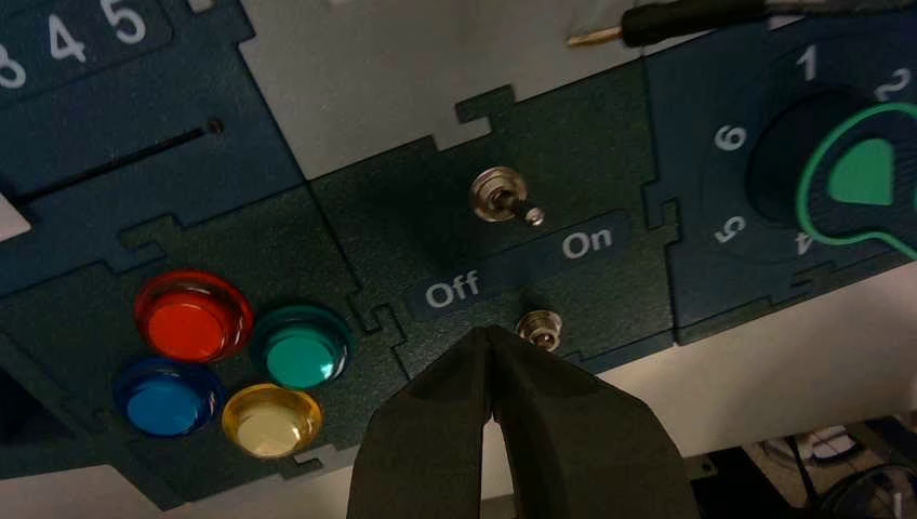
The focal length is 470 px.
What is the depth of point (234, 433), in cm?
16.1
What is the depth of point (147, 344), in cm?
14.3
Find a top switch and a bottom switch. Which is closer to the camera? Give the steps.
Top switch: pixel (500, 198), depth ≈ 13.6 cm
Bottom switch: pixel (541, 327), depth ≈ 15.9 cm
Comparison: 13.6 < 15.9
Closer: top switch
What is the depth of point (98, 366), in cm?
14.6
